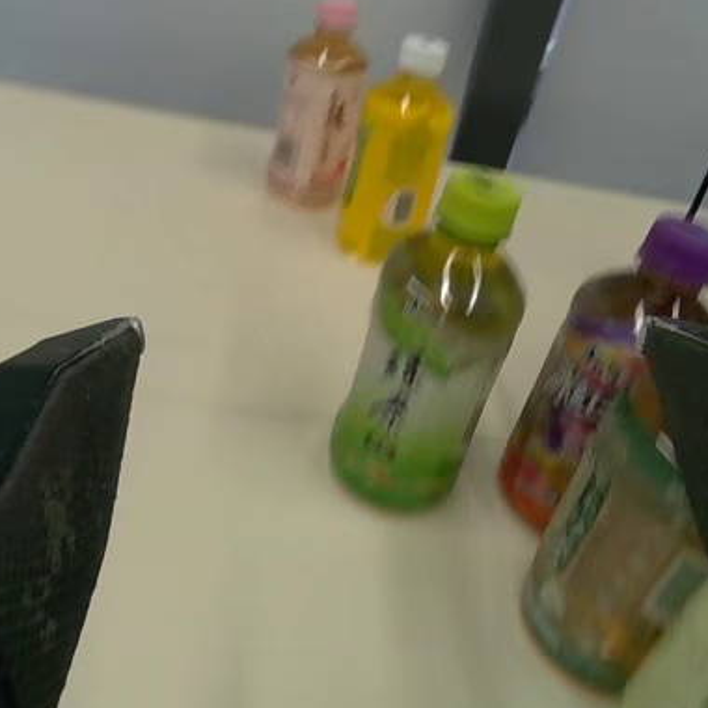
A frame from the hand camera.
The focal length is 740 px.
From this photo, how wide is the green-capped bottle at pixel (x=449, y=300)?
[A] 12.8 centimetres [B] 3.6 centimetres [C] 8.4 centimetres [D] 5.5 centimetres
D
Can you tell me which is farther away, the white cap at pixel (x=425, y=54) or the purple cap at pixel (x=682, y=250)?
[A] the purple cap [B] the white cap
B
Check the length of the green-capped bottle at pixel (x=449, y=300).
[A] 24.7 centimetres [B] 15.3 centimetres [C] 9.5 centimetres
B
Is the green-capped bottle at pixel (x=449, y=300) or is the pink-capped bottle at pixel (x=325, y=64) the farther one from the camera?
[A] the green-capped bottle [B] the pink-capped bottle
B
